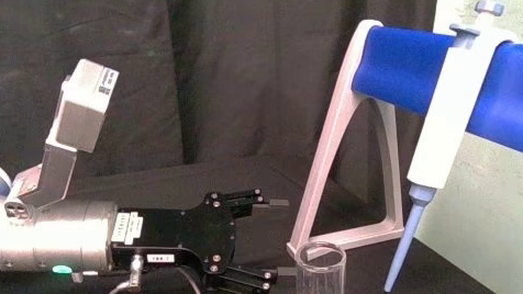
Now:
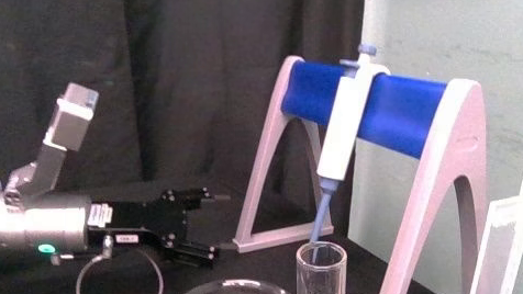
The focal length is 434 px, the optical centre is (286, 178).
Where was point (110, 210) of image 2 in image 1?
[140, 220]
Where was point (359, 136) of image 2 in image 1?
[469, 130]
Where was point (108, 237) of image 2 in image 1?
[137, 257]
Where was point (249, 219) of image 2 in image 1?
[308, 220]
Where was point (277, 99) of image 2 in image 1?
[347, 74]
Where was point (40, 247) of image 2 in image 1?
[54, 268]
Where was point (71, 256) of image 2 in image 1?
[96, 272]
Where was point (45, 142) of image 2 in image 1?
[49, 140]
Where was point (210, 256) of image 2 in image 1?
[265, 285]
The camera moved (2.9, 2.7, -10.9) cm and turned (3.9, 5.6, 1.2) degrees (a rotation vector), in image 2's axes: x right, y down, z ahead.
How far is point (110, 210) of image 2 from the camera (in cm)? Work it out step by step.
Same point in image 1: (140, 220)
Lens distortion: small
Without the rotation = (140, 220) rotated by (-3.9, -5.6, -1.2) degrees = (91, 256)
Parallax in y = 256 - 210 = 46 px
Pixels from centre = 256 - 178 = 78 px
Depth = (focal length * move down - pixels from centre * move ahead) / parallax = (434 * 2.7 - 78 * (-10.9)) / 46 = (1171.8 - (-850.2)) / 46 = 2022 / 46 = 44.0 cm
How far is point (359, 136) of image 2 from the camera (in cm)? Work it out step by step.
Same point in image 1: (469, 130)
Lens distortion: small
Without the rotation = (469, 130) rotated by (-3.9, -5.6, -1.2) degrees = (419, 158)
Parallax in x = 419 - 359 = 60 px
Pixels from centre = 419 - 286 = 133 px
Depth = (focal length * move right - pixels from centre * move ahead) / parallax = (434 * 2.9 - 133 * (-10.9)) / 60 = (1258.6 - (-1449.7)) / 60 = 2708.3 / 60 = 45.1 cm
